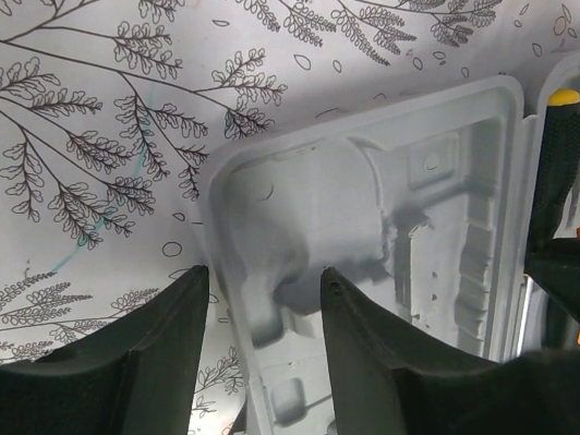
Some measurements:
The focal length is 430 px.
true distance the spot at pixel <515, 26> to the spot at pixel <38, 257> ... 191 mm
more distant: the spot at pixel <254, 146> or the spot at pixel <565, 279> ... The spot at pixel <565, 279>
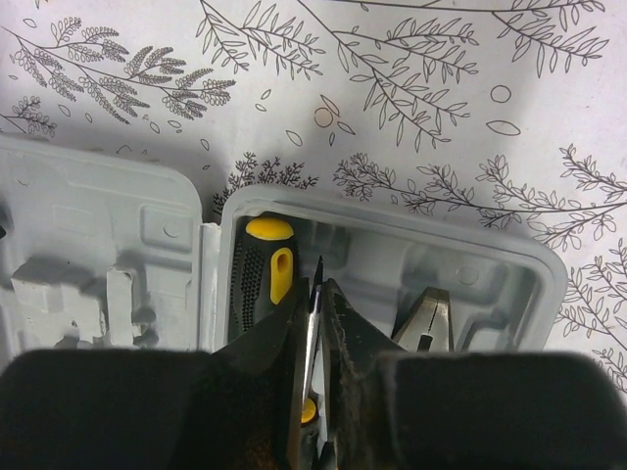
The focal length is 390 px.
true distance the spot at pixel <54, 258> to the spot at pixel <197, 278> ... 83 mm
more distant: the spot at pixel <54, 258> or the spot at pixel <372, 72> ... The spot at pixel <54, 258>
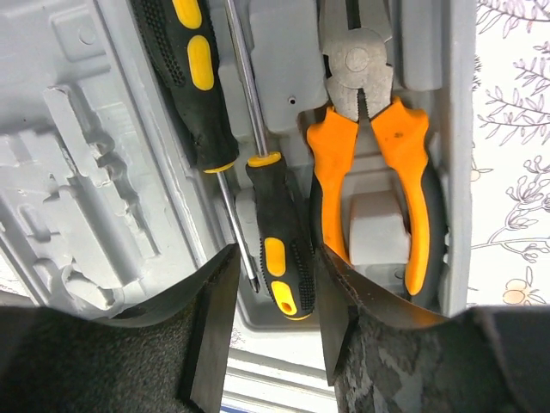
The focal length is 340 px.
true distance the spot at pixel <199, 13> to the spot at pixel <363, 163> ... 89 mm
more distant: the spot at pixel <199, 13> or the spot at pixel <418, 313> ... The spot at pixel <199, 13>
